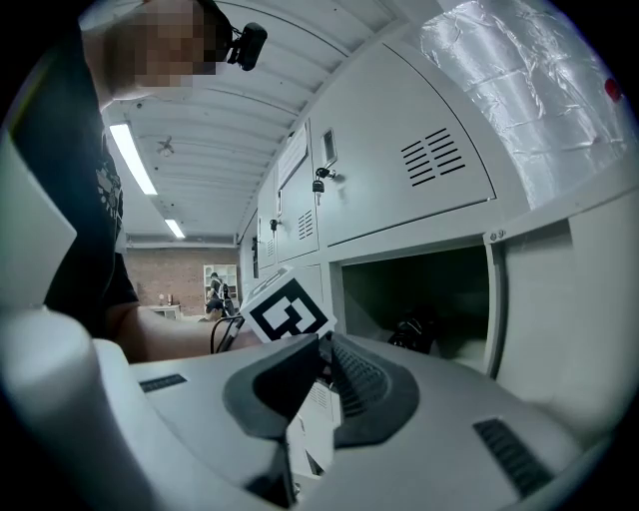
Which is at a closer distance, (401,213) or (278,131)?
(401,213)

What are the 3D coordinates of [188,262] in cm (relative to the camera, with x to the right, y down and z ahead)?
(-373.1, 13.8, 342.7)

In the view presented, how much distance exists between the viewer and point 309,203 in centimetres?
35.5

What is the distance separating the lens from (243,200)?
2668 millimetres

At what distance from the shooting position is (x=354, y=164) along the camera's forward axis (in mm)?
234

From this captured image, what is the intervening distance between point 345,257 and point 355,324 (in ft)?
0.543

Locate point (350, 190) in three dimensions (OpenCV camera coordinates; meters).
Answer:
(0.051, -0.117, 0.244)

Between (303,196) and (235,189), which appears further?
(235,189)

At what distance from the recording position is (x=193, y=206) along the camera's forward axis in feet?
7.828

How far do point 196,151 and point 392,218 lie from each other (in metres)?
2.332

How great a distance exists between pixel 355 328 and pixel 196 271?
4.820 m

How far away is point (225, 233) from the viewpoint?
4.063m

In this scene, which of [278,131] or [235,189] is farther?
[235,189]

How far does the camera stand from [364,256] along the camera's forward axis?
0.228 meters

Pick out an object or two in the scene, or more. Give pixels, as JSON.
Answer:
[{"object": "umbrella", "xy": [411, 332]}]

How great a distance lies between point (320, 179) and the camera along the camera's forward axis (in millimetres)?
313

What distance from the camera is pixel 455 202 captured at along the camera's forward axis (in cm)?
12.1

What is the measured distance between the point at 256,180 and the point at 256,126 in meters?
1.016
